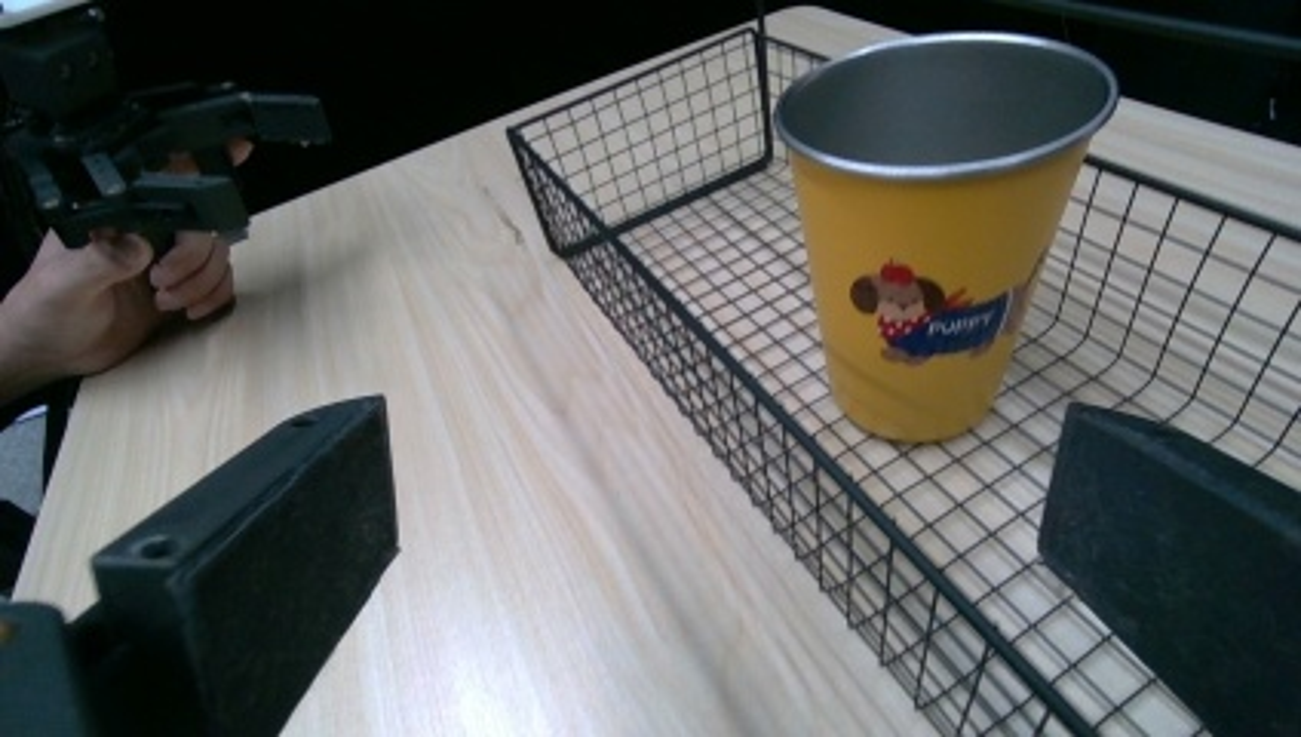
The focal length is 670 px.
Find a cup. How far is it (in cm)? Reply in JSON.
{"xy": [934, 250], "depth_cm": 17.0}
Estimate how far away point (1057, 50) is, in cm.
18.5
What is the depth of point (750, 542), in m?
0.225
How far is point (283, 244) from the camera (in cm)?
46.2
